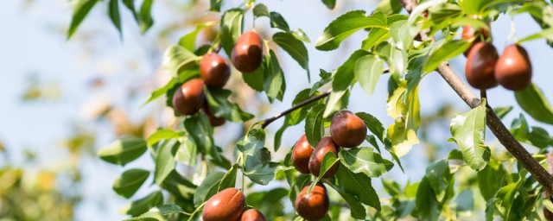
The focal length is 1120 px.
The vector from the jujube fruit at 513,68 to the ripening jujube at 481,66 has a length of 2.2 cm.
Based on the photo, the length of the ripening jujube at 481,66 is estimated at 2.7 cm.
Seen from the camera, the ripening jujube at 481,66 lies at a depth of 65.7 cm.
In this photo, of the green leaf at 471,136 and the jujube fruit at 513,68, the more distant one is the green leaf.
To fit around the jujube fruit at 513,68, the fingers should spread 2.1 cm.
Width-wise, the green leaf at 471,136 comes in at 2.1 cm.
